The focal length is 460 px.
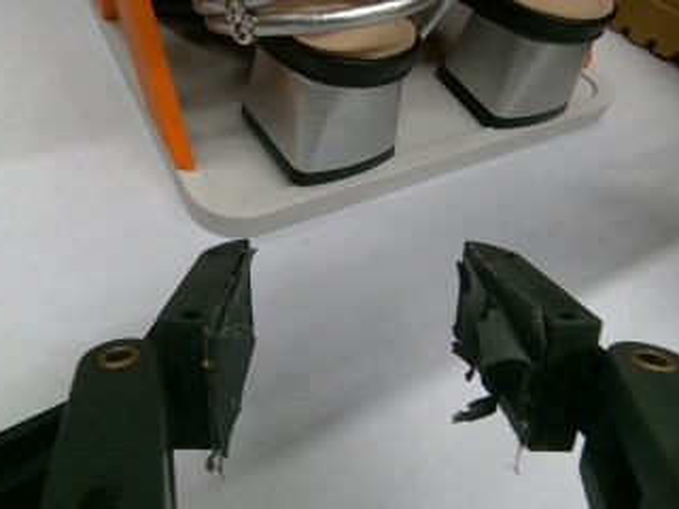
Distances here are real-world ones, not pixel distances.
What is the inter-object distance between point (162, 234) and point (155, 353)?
4.31 inches

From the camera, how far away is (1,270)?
14.9cm

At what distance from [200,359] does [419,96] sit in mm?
197

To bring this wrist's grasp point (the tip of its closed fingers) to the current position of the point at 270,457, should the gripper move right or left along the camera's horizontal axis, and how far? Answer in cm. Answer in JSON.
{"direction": "left", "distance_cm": 2.4}

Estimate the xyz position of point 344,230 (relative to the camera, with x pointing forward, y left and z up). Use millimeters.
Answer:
(186, -2, 10)

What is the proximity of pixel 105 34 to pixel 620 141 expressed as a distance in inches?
10.95

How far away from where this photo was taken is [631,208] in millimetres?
225

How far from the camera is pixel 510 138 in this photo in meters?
0.22

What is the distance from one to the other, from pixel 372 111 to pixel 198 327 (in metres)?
0.12

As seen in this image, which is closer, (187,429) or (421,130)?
(187,429)

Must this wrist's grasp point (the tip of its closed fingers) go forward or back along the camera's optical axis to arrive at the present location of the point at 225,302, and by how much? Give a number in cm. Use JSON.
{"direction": "back", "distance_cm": 3.4}

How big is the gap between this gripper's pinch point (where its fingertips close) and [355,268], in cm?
6.2

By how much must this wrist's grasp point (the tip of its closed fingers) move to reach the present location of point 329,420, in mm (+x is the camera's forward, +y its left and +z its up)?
(28, 7, -44)

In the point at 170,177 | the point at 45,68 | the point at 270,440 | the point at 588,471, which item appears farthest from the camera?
the point at 45,68

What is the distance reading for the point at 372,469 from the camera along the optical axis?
0.448 feet

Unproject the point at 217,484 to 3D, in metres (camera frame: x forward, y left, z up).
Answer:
(0.126, 0.034, -0.064)

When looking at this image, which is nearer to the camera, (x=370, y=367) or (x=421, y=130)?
(x=370, y=367)

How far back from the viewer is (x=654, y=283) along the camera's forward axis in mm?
201

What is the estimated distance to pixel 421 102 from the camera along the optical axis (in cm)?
22.9

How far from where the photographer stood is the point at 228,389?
81 mm

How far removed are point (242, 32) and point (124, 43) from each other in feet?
0.38

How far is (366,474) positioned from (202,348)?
0.284 ft

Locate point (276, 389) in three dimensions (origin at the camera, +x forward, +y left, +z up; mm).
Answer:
(144, 20, -42)

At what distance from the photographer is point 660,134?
267 millimetres

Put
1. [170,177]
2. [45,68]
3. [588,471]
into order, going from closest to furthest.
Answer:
[588,471] < [170,177] < [45,68]

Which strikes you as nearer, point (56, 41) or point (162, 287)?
point (162, 287)

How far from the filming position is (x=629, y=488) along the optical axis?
2.54 inches
